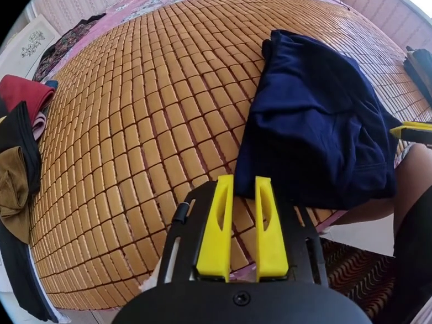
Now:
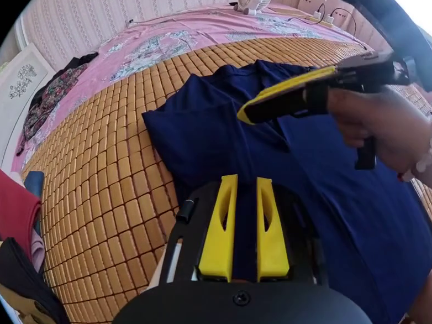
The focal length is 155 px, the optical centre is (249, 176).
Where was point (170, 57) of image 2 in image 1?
[169, 5]
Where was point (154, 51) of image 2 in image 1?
[157, 3]
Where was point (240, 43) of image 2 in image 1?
out of view
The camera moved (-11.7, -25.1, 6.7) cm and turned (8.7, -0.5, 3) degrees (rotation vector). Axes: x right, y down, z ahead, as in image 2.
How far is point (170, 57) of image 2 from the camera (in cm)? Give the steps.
Match in image 1: (169, 5)
Lens distortion: too large to triangulate
Depth by eye ≈ 38.5 cm
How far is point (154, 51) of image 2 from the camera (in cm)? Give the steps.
Match in image 1: (157, 3)
Lens distortion: too large to triangulate
Depth by eye ≈ 41.3 cm
